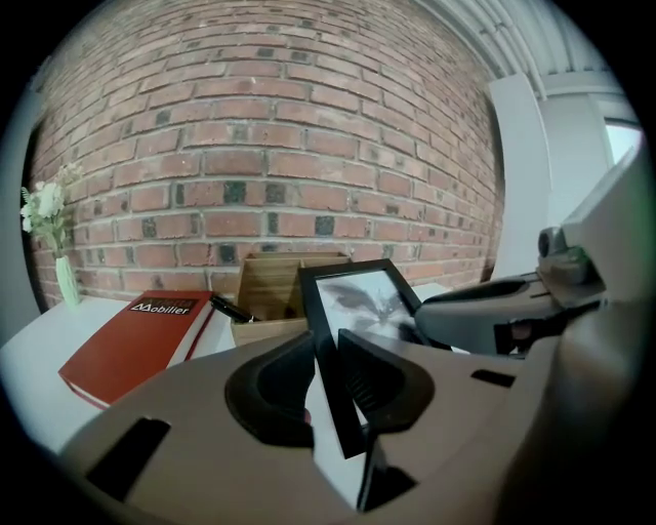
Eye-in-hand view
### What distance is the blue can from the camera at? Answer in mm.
This photo doesn't show any blue can.

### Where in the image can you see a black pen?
(231, 309)

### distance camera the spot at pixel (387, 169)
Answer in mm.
323 mm

